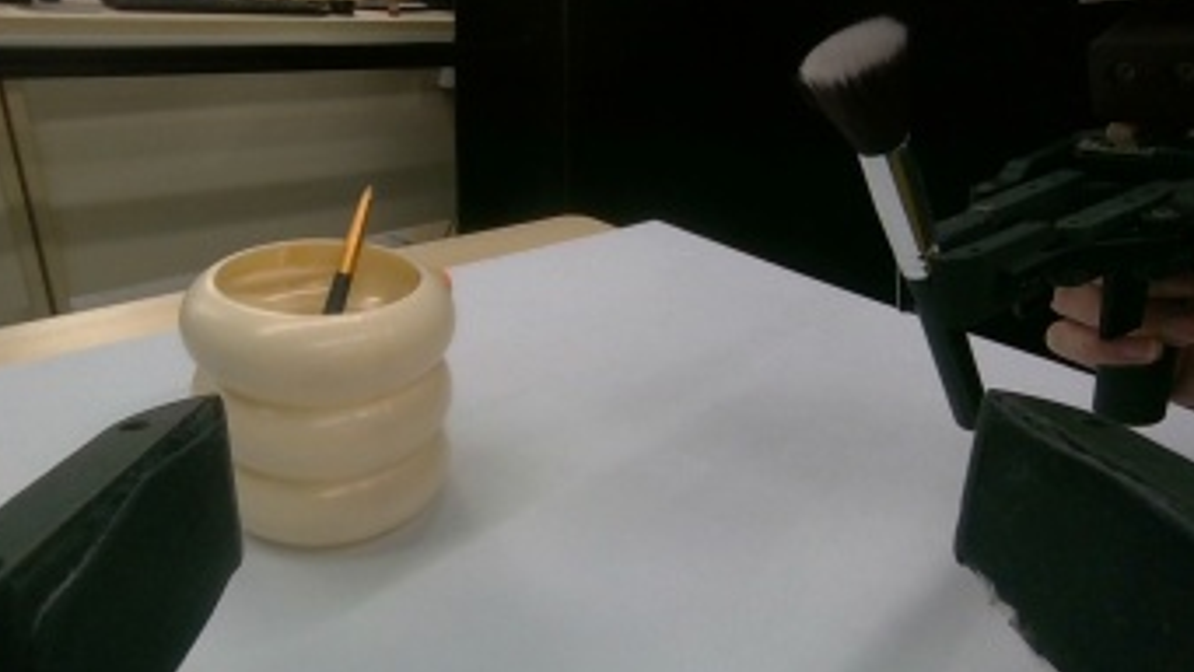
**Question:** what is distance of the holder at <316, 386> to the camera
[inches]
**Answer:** Around 10.3 inches

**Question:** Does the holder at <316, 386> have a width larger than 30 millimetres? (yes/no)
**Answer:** Yes

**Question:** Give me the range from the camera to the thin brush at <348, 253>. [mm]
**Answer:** Around 318 millimetres

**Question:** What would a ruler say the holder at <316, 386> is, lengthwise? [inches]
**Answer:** Around 5.1 inches

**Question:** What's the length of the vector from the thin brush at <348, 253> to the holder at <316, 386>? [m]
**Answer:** Around 0.079 metres

